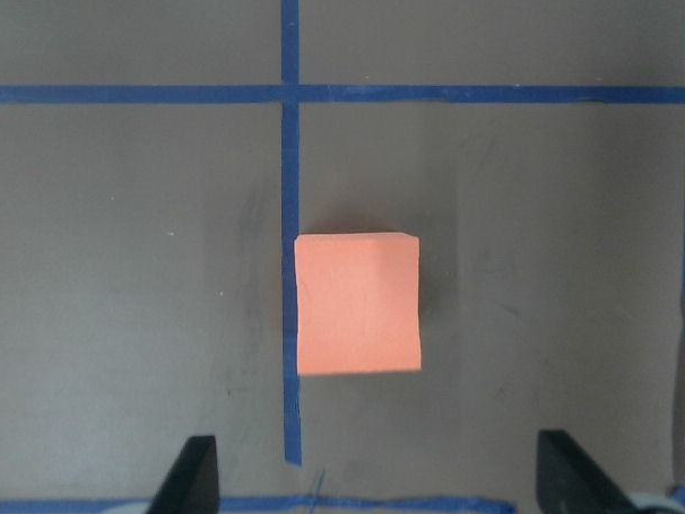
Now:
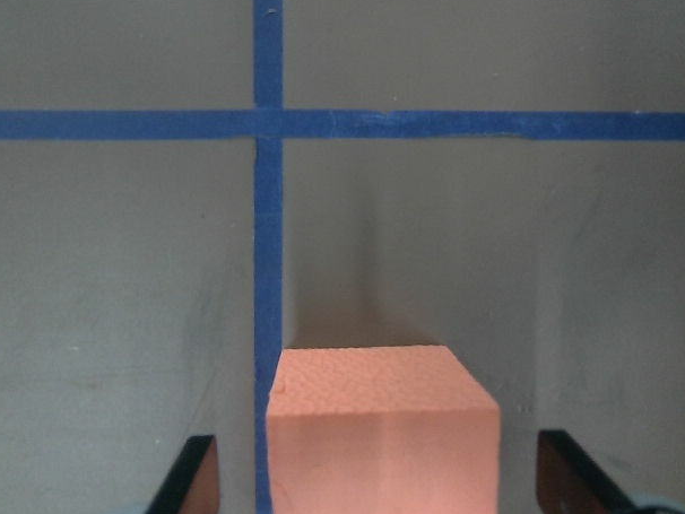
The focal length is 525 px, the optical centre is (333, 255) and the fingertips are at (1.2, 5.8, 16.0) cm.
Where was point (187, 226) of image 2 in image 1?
[240, 157]
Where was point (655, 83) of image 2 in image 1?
[528, 67]
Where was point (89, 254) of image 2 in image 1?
[180, 175]
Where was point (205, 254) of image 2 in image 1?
[251, 175]
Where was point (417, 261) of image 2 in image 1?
[382, 180]
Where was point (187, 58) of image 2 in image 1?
[240, 53]
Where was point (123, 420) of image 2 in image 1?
[200, 281]
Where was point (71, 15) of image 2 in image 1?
[170, 25]
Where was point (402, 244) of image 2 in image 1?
[373, 169]
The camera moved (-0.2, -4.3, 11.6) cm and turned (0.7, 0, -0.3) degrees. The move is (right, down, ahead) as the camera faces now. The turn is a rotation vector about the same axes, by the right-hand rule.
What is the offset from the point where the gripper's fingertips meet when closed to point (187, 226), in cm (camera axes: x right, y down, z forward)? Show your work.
Match in image 1: (240, 157)
Lens distortion: small
Without the rotation = (240, 157) rotated by (-0.7, 0, 0.3) degrees = (241, 163)
Parallax in y = 163 − 226 = -63 px
Pixels from centre = 163 − 255 = -92 px
Depth = (focal length × move down − pixels from centre × move ahead) ÷ parallax = (525 × (-4.3) − (-92) × 11.6) ÷ (-63) = (-2257.5 − (-1067.2)) ÷ (-63) = -1190.3 ÷ (-63) = 18.9 cm
Right of the camera = (x − centre x) × depth ÷ focal length = (187 − 333) × 18.9 ÷ 525 = -5.3 cm
Down from the camera = (y − centre y) × depth ÷ focal length = (226 − 255) × 18.9 ÷ 525 = -1.0 cm
From the fingertips = (right, down, depth) − fingertips = (-5.3, -1.0, 18.9) − (1.2, 5.8, 16.0) = (-6.5, -6.8, 2.9) cm
Is that point where the fingertips would close? no
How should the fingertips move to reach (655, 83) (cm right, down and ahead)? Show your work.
Match in image 1: (528, 67)
Lens distortion: small
Without the rotation = (528, 67) rotated by (-0.7, 0, 0.3) degrees = (528, 75)
Parallax in x = 528 − 655 = -127 px
Pixels from centre = 528 − 333 = 195 px
Depth = (focal length × move right − pixels from centre × move ahead) ÷ parallax = (525 × (-0.2) − 195 × 11.6) ÷ (-127) = (-105 − 2262) ÷ (-127) = -2367 ÷ (-127) = 18.6 cm
Right of the camera = (x − centre x) × depth ÷ focal length = (655 − 333) × 18.6 ÷ 525 = 11.4 cm
Down from the camera = (y − centre y) × depth ÷ focal length = (83 − 255) × 18.6 ÷ 525 = -6.1 cm
From the fingertips = (right, down, depth) − fingertips = (11.4, -6.1, 18.6) − (1.2, 5.8, 16.0) = (10.2, -11.9, 2.6) cm
Is that point where the fingertips would close? no
